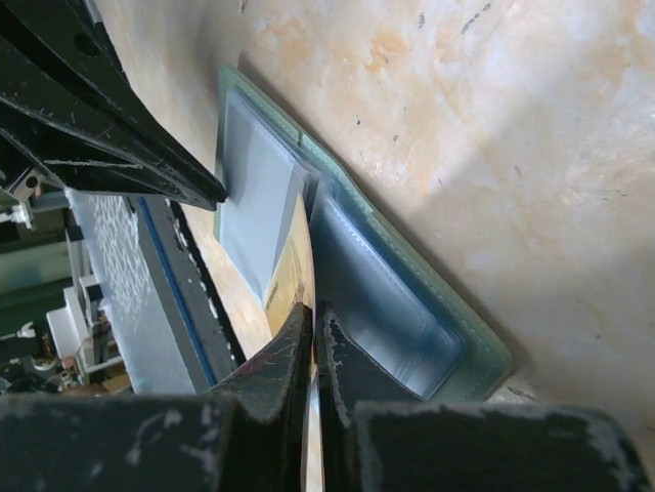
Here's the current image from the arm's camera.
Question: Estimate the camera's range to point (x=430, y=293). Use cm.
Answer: 12.3 centimetres.

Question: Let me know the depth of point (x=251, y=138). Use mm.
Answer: 183 millimetres.

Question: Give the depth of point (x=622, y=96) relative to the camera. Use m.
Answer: 0.079 metres.

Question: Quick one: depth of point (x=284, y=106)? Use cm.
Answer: 17.1 centimetres.

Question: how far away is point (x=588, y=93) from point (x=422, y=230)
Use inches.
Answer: 2.2 inches.

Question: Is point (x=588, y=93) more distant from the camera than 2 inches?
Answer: Yes.

